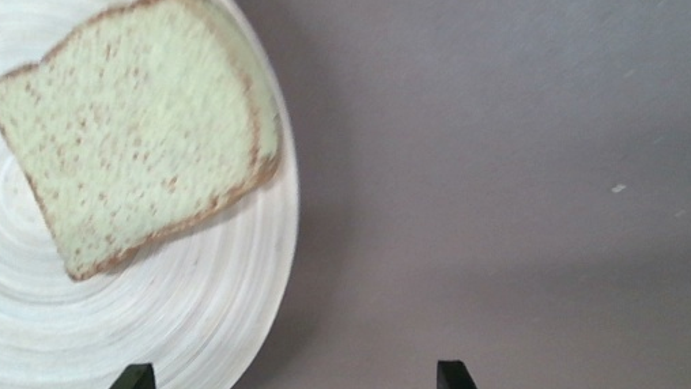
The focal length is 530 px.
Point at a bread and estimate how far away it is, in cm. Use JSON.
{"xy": [142, 127], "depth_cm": 25.5}
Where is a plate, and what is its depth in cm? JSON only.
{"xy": [8, 348], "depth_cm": 29.9}
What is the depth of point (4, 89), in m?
0.27
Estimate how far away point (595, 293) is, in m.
0.29
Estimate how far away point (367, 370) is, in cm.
30.3
